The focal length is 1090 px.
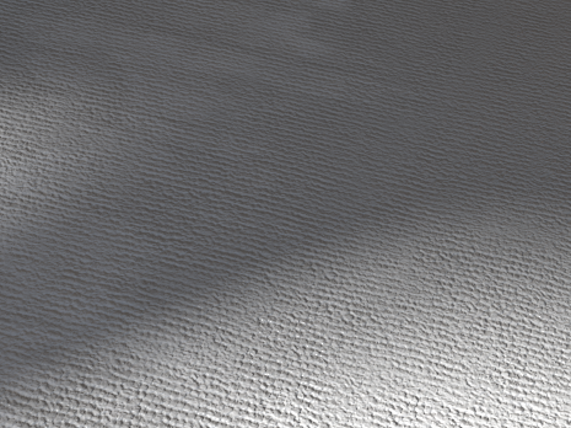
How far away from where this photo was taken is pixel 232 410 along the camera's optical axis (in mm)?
1404

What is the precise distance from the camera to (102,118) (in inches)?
69.3

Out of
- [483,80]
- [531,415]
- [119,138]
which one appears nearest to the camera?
[531,415]

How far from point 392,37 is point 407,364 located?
694mm

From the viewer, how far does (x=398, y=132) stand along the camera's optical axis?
1.75 meters

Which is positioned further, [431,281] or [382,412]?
[431,281]

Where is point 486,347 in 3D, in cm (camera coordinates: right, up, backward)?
(27, -18, -147)

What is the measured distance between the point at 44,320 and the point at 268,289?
30cm

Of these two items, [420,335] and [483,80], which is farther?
[483,80]

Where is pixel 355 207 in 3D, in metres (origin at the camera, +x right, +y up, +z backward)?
(0.11, 0.01, -1.64)

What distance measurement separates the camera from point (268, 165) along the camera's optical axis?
1695 mm

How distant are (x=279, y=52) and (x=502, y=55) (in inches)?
15.5

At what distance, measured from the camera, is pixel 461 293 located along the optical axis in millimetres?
1529

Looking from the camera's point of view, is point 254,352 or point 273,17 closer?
point 254,352

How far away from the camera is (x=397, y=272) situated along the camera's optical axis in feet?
5.10

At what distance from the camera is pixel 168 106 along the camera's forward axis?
178cm

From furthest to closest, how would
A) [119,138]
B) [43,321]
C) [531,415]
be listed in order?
[119,138] > [43,321] > [531,415]

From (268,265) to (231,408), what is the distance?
235mm

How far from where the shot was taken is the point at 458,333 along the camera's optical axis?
4.86 feet

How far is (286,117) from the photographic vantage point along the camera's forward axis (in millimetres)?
1772

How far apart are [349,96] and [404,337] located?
0.49 metres

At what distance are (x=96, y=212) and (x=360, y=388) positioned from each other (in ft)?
1.57

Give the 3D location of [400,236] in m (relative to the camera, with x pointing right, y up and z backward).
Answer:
(0.17, -0.03, -1.60)
